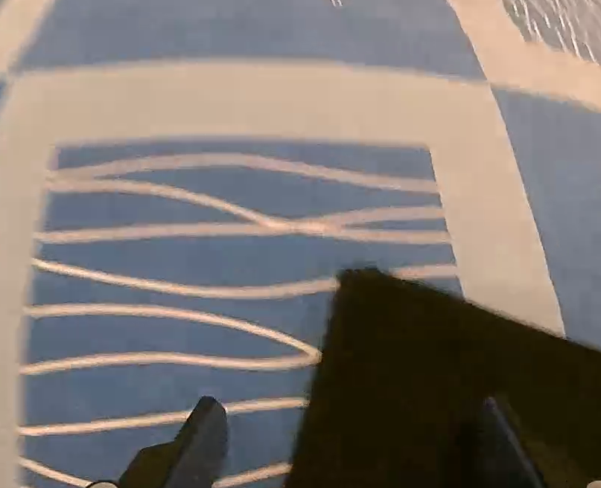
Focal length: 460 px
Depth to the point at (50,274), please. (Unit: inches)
Approximately 5.8 inches.

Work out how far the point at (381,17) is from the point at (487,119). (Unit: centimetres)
About 8.4 centimetres apart.

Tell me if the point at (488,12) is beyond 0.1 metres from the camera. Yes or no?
yes

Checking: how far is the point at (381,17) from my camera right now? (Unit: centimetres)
That's 22.9 centimetres.

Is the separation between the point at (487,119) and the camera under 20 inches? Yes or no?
yes

